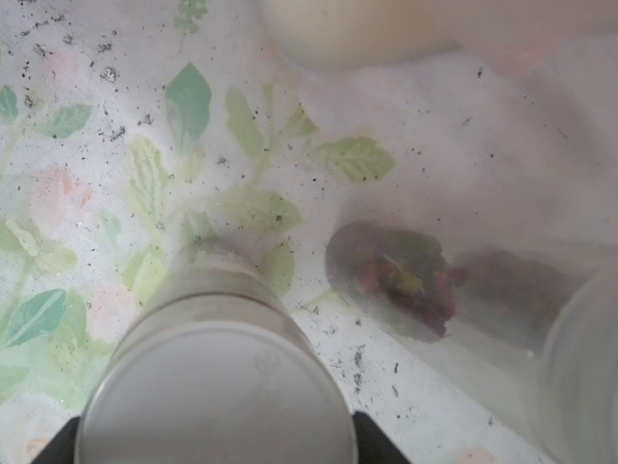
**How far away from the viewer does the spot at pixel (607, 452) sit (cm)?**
9.2 cm

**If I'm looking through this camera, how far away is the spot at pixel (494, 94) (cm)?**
27.7 cm

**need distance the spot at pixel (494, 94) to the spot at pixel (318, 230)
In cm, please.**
14.1 cm

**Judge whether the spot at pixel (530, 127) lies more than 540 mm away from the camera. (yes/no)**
No

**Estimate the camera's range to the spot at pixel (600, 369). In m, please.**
0.092 m

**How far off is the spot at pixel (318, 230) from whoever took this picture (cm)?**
25.5 cm

